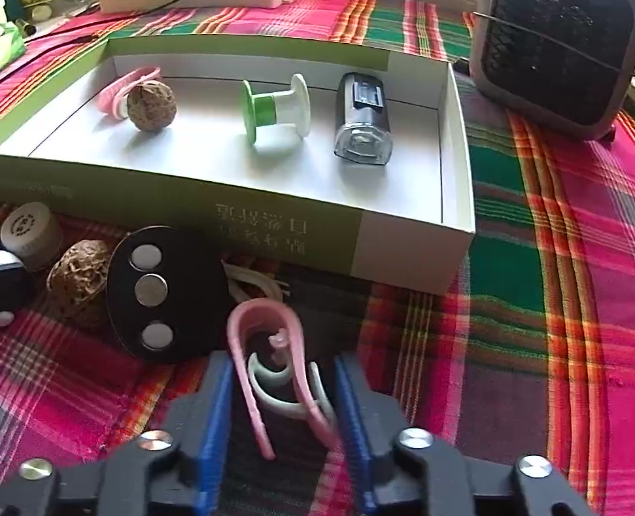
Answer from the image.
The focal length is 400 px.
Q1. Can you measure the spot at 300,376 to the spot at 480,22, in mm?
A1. It's about 254 mm.

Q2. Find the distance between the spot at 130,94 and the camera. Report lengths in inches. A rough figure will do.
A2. The depth is 7 in.

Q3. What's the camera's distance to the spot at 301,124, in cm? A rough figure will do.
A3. Close to 19 cm.

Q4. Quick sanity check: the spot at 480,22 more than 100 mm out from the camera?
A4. Yes

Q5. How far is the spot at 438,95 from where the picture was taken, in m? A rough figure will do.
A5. About 0.23 m.

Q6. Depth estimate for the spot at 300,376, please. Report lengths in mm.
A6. About 109 mm.

